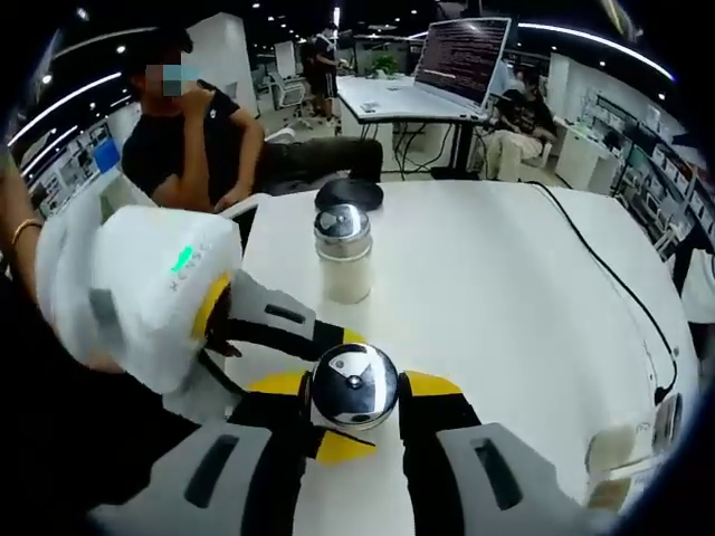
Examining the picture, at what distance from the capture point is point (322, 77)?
2.402 meters

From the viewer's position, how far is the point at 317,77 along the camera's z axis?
2417 mm

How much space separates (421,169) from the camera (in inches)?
74.64

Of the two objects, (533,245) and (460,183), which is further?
(460,183)

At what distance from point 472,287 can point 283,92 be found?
3.546 m

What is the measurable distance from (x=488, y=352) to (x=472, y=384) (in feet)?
0.123

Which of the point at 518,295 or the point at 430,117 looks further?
the point at 430,117

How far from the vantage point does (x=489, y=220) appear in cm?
31.2

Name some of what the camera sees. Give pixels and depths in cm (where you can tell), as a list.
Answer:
- domed cap [353, 384]: 10.3 cm
- black cable [632, 295]
- black shirt [156, 143]

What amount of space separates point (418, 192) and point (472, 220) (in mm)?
99

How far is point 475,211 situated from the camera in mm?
327

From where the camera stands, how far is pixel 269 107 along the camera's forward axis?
4.004 meters

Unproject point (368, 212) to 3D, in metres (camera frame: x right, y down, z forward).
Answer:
(0.020, -0.078, 0.326)

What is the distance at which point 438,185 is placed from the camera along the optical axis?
1.227 feet

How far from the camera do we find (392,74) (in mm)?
2018

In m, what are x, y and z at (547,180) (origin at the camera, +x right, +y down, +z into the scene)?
(2.397, -1.080, 2.019)

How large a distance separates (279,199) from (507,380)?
1.301ft

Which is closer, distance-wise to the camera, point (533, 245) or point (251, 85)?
point (533, 245)
